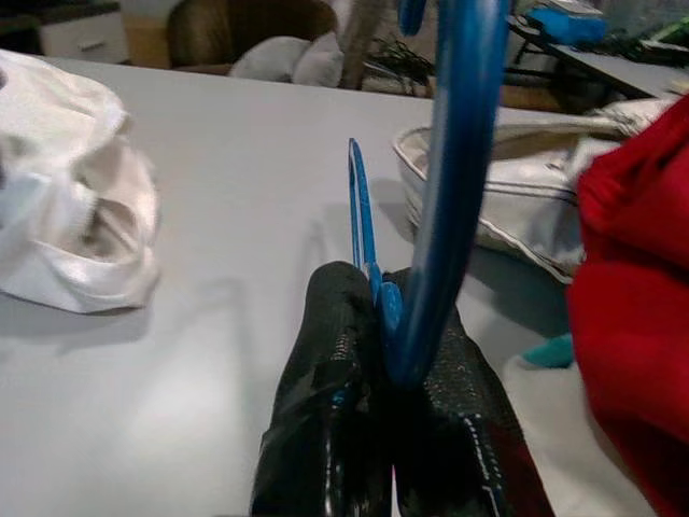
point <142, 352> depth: 21.9 centimeters
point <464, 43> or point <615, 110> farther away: Point <615, 110>
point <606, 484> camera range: 14.5 centimeters
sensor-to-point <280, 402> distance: 6.2 centimeters
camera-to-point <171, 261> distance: 28.2 centimeters
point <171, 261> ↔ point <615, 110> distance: 32.8 centimeters
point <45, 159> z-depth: 24.7 centimeters
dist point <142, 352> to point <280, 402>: 18.4 centimeters
